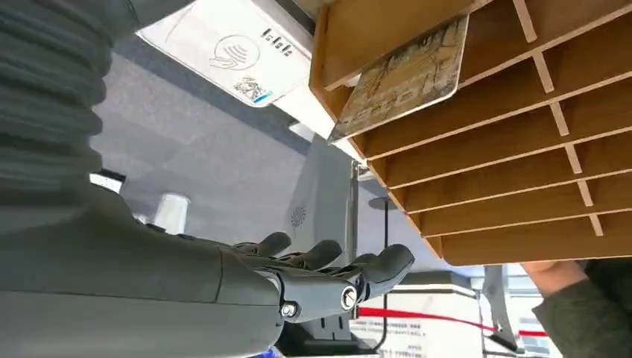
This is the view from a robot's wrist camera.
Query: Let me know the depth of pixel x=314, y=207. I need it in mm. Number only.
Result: 1353
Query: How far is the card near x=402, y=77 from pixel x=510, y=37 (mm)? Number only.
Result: 56
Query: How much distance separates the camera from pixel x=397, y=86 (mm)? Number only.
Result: 126
